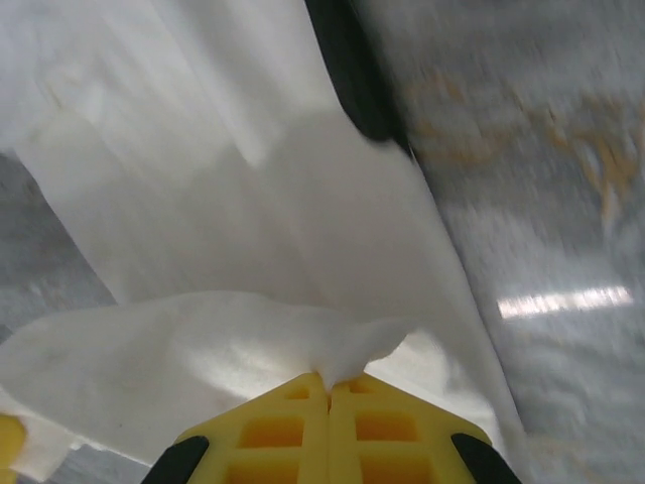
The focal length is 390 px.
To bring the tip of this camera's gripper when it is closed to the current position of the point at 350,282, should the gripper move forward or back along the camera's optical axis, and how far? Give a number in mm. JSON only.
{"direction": "forward", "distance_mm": 73}

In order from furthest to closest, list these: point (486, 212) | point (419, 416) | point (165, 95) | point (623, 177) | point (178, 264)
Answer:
point (178, 264), point (165, 95), point (486, 212), point (623, 177), point (419, 416)

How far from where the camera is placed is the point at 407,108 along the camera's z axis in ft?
0.441

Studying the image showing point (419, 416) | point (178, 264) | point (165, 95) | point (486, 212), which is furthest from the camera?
point (178, 264)

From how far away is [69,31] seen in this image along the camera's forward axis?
0.542 ft

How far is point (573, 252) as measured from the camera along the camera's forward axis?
0.133 metres

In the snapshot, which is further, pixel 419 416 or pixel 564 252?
pixel 564 252

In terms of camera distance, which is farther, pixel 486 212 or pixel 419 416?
pixel 486 212

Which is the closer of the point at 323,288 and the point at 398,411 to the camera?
the point at 398,411

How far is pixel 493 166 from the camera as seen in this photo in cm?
13.2

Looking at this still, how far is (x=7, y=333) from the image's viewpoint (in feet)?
1.133

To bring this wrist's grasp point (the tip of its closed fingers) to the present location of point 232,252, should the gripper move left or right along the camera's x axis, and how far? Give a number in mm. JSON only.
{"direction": "left", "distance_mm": 45}

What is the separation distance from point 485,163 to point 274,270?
3.92 inches

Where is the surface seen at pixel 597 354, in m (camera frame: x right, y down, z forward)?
(0.102, 0.042, 0.146)

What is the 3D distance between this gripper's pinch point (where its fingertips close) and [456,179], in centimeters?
8.6

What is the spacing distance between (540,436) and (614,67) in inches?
5.88

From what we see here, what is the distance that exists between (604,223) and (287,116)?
11.3 cm

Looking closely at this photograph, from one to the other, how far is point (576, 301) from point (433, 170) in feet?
0.230

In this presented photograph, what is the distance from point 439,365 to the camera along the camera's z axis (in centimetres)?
15.6

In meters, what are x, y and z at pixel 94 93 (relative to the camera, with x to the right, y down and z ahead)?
(-0.104, -0.068, 0.177)

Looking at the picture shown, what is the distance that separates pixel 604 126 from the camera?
115 millimetres

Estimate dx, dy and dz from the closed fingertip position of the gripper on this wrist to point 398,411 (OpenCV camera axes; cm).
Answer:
(1.3, -0.4, -2.2)

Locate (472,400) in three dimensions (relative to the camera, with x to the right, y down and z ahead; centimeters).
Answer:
(6.1, 6.6, 16.2)

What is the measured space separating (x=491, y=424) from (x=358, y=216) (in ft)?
0.355

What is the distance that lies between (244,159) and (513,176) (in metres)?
0.102

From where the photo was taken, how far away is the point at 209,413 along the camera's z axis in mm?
147

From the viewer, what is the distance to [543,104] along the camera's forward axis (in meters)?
0.118
